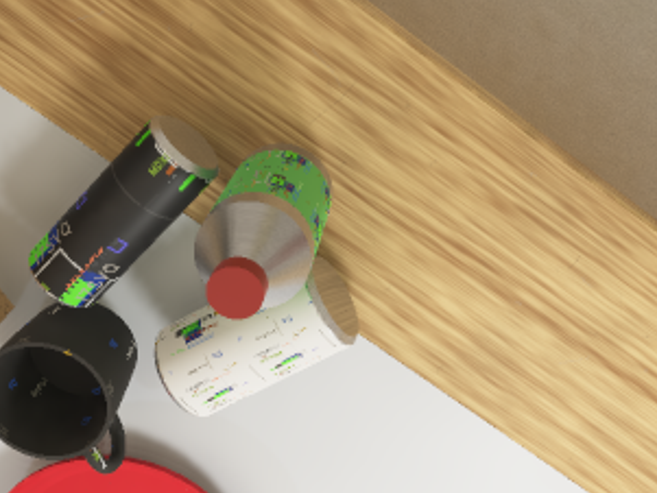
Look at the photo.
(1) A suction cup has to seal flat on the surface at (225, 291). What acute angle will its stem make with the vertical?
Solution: 0°
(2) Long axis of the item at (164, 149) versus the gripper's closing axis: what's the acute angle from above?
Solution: 46°
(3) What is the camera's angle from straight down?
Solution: 24°
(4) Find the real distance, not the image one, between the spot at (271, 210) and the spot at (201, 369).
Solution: 15 cm
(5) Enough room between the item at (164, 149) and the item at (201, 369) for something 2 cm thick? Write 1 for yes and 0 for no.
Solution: 1
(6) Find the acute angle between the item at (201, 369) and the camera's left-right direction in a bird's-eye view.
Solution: 31°
